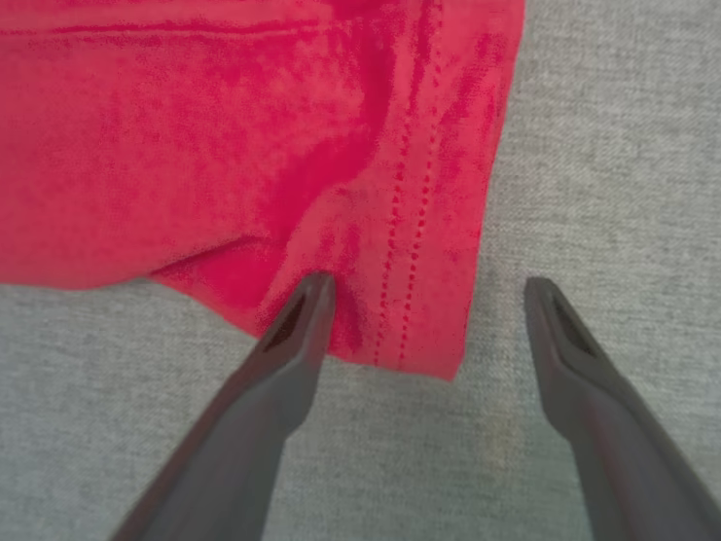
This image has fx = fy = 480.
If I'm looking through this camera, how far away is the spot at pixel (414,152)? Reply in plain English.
3.9 in or so.

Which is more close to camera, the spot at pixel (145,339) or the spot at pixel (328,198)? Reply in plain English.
Going with the spot at pixel (328,198).

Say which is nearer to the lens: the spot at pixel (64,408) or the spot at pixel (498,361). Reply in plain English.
I'd say the spot at pixel (498,361).

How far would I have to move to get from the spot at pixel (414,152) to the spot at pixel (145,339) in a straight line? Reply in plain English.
About 3.4 in apart.

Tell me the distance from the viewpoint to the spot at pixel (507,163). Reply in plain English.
It's 4.4 in away.

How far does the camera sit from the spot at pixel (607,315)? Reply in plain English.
It's 4.3 in away.

